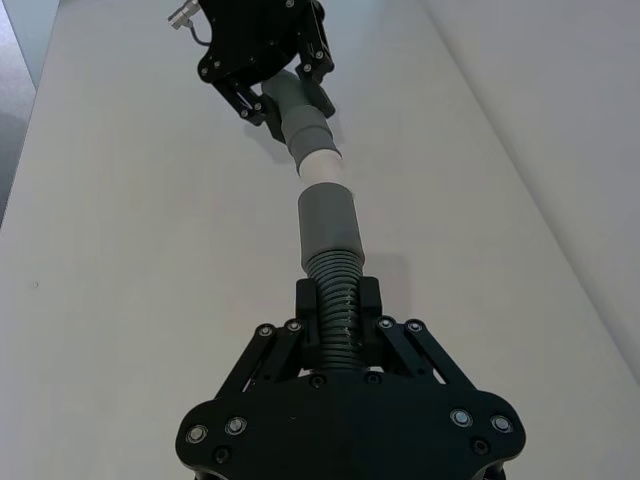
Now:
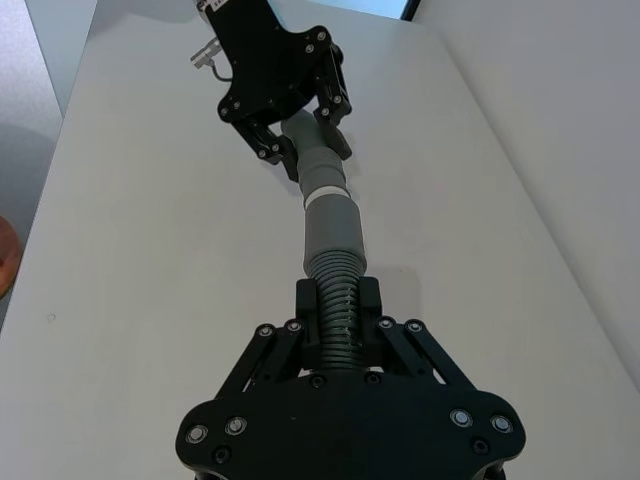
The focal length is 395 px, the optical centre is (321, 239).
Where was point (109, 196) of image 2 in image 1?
[89, 165]
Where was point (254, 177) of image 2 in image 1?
[238, 145]
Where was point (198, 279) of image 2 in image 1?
[184, 246]
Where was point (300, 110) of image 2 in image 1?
[282, 70]
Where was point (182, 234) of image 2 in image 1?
[166, 202]
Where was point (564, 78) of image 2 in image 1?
[546, 41]
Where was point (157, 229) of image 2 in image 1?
[140, 197]
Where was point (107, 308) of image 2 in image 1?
[92, 275]
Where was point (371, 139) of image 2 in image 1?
[355, 107]
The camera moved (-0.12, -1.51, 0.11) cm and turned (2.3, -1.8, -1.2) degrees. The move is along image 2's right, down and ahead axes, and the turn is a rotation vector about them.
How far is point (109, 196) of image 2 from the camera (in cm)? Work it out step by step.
Same point in image 1: (89, 165)
Lens distortion: small
With the camera's turn undone = (89, 165) rotated by (-2.3, 1.8, 1.2) degrees = (108, 178)
Disparity in y = 178 − 196 = -18 px
Pixels from centre = 178 − 239 = -61 px
Depth = (focal length × move down − pixels from centre × move ahead) ÷ disparity = (395 × (-1.51) − (-61) × 0.11) ÷ (-18) = (-596.45 − (-6.71)) ÷ (-18) = -589.74 ÷ (-18) = 32.8 cm
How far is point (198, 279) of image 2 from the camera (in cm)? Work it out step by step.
Same point in image 1: (184, 246)
Lens distortion: small
With the camera's turn undone = (184, 246) rotated by (-2.3, 1.8, 1.2) degrees = (197, 259)
Disparity in y = 259 − 279 = -20 px
Pixels from centre = 259 − 239 = 20 px
Depth = (focal length × move down − pixels from centre × move ahead) ÷ disparity = (395 × (-1.51) − 20 × 0.11) ÷ (-20) = (-596.45 − 2.2) ÷ (-20) = -598.65 ÷ (-20) = 29.9 cm
